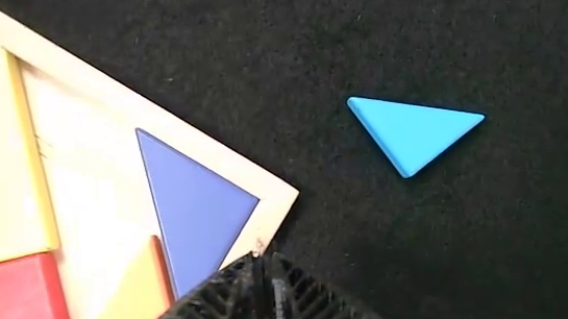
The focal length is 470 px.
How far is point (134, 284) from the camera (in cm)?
15.4
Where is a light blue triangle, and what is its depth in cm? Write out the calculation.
Pixel: (417, 132)
Edges: (407, 177), (416, 105)
Size in pixels = sqrt((416 - 407)^2 + (177 - 105)^2) = 73 px
Actual size: about 2.5 cm
Distance from the camera = focal length * actual size / size in pixels = 470 * 2.5 / 73 = 16.1 cm
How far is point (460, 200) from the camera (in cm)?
16.7
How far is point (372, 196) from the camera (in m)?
0.17
